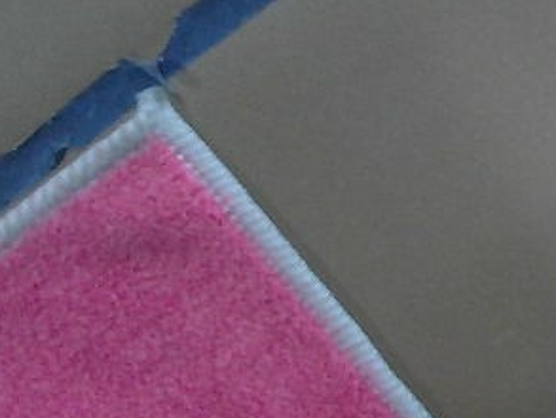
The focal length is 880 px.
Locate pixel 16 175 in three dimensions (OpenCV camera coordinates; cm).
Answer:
(-6.0, -0.8, 21.5)

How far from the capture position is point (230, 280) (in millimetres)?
208

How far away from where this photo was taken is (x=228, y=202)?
204 mm

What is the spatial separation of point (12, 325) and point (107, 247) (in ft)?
0.101

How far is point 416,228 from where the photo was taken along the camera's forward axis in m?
0.199

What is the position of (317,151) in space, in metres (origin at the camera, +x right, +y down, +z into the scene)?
(0.009, -0.013, 0.200)

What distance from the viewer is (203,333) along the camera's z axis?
0.213 m

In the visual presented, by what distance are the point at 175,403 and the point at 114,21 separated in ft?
0.296

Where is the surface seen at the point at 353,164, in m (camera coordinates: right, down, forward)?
(0.017, -0.010, 0.199)

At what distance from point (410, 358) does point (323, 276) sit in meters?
0.028

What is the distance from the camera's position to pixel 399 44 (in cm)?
19.0

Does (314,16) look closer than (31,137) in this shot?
Yes

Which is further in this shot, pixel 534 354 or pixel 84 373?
pixel 84 373

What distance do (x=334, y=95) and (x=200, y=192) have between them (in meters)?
0.038

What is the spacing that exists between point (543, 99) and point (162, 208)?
89 millimetres

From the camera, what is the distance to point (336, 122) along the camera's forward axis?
19.7 cm

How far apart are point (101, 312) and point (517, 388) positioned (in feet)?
0.323

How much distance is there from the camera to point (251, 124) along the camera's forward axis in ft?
0.661

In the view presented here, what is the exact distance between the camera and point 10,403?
0.742ft

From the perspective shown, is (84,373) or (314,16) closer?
(314,16)

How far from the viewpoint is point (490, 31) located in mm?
185
